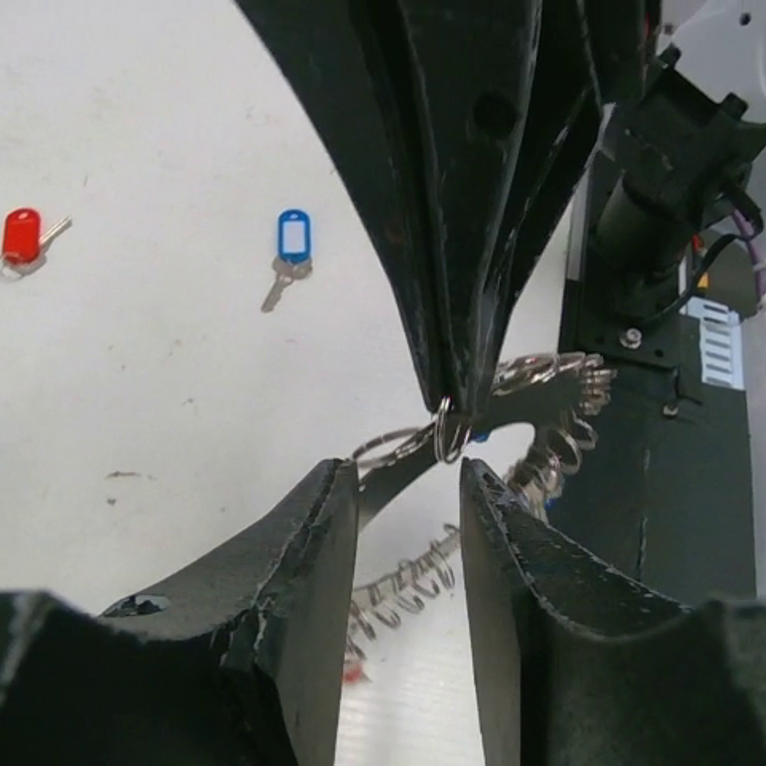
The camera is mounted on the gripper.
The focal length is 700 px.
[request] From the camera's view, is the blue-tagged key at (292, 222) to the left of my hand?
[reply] Yes.
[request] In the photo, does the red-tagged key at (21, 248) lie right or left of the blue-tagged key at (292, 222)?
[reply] Left.
